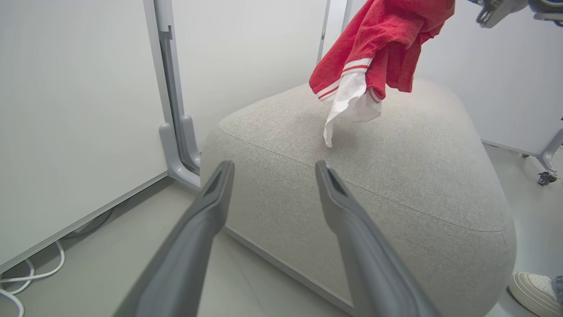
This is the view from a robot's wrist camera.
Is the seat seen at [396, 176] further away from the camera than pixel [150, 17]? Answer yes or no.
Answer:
No
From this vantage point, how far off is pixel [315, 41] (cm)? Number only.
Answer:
130.1
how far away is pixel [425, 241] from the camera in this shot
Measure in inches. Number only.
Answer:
10.5
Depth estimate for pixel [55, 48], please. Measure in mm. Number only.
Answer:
381
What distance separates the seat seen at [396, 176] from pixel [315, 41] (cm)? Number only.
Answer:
121.9
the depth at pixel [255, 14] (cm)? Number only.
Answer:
80.6
